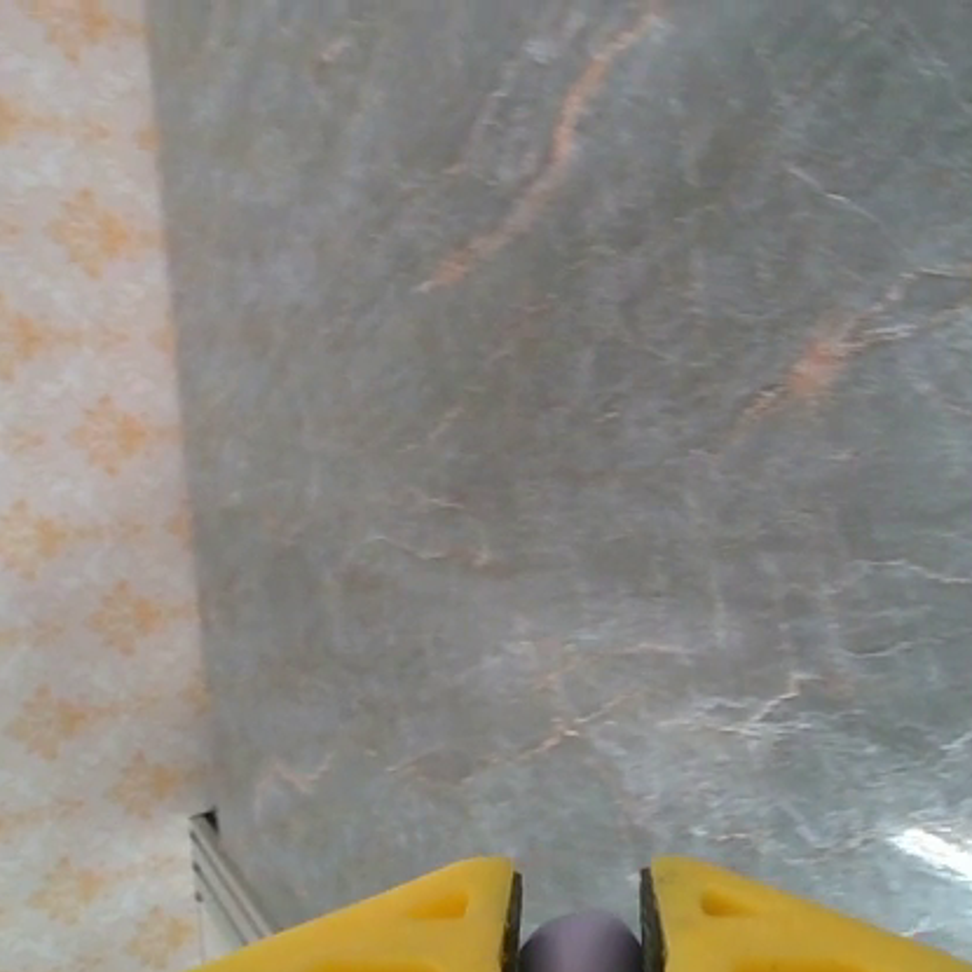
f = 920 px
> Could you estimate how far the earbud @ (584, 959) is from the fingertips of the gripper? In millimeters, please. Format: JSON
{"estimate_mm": 6}
